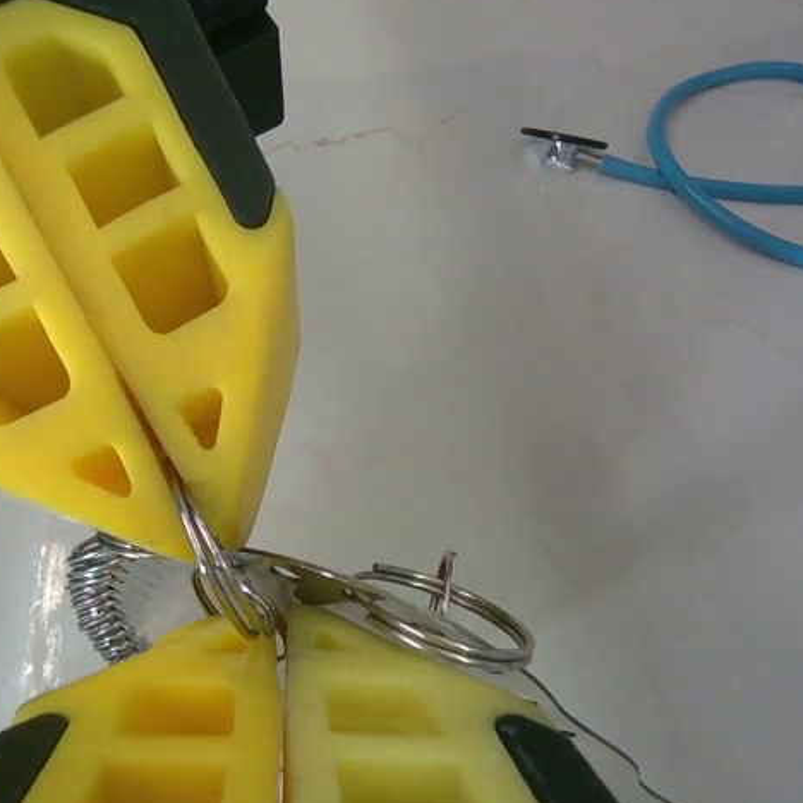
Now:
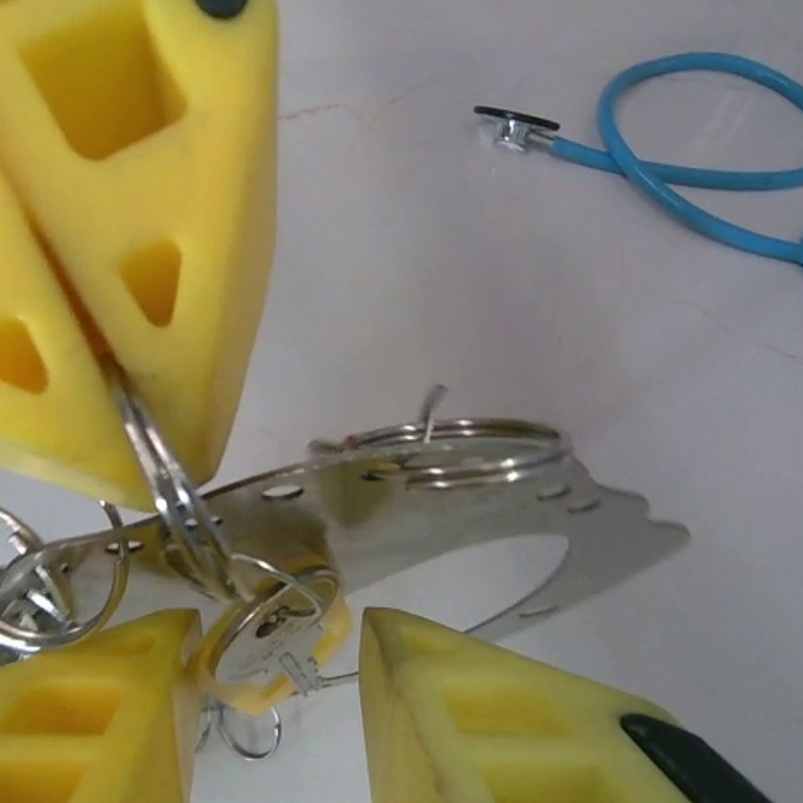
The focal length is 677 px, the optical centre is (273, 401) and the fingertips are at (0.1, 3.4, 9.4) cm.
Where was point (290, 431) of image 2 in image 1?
[331, 447]
